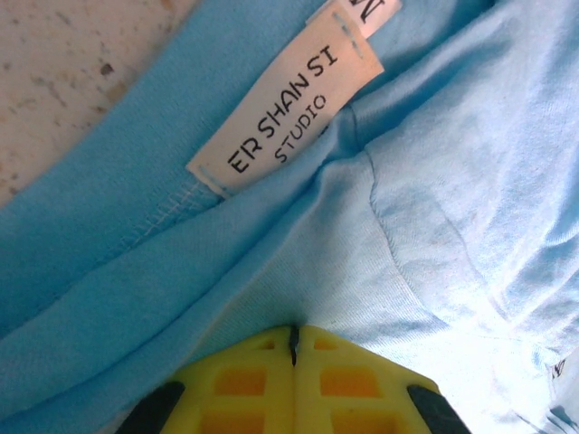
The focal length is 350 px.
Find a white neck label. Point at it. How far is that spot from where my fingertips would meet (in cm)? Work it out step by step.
Where the fingertips would meet: at (294, 345), depth ≈ 9.3 cm
White neck label: at (286, 118), depth ≈ 6.8 cm
Ahead = object depth − fingertip depth = 6.8 − 9.3 = -2.5 cm
Right of the fingertips ≈ -0.2 cm
Down from the fingertips ≈ -5.3 cm
Straight-line distance = √(ahead² + right² + down²) = √((-2.5)² + (-0.2)² + (-5.3)²) = 5.9 cm
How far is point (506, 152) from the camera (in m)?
0.102
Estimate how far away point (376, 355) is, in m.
0.073
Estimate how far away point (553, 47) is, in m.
0.094
